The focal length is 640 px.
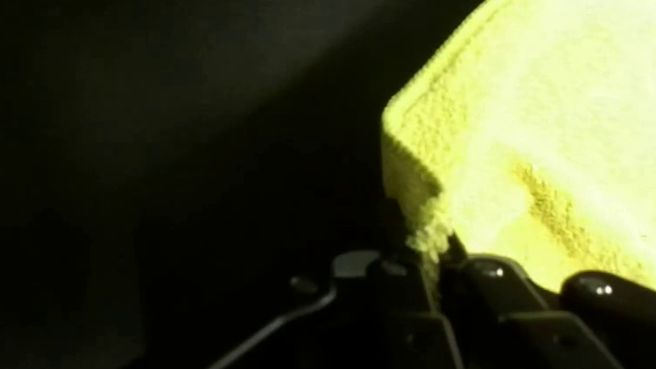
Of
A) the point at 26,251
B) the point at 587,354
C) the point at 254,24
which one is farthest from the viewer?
the point at 254,24

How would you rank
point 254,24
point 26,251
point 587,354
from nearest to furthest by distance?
point 587,354, point 26,251, point 254,24

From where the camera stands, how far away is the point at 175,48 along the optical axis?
215 mm

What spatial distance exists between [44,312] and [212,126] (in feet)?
0.263

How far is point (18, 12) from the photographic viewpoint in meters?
0.193

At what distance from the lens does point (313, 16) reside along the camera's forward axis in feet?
0.784

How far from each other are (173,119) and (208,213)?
0.111 ft

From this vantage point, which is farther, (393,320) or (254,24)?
(254,24)

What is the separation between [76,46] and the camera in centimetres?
20.1

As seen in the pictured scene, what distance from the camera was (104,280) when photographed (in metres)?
0.204

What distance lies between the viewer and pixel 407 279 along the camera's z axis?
0.129 metres

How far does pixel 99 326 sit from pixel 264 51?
0.109 metres

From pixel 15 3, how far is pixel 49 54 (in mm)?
18

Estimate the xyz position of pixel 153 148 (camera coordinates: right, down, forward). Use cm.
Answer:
(-5.8, -1.2, 21.1)

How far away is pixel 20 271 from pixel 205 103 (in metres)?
0.080

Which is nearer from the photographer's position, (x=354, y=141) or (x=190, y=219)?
(x=190, y=219)

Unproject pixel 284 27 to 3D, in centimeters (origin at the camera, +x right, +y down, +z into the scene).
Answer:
(-1.6, -5.8, 23.4)

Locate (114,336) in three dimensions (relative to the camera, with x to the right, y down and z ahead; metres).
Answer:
(-0.069, 0.049, 0.206)

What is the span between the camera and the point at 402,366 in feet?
0.307

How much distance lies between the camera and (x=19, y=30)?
0.193m

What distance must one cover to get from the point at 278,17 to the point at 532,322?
6.30 inches

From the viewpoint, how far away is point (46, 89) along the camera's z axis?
19.7 cm
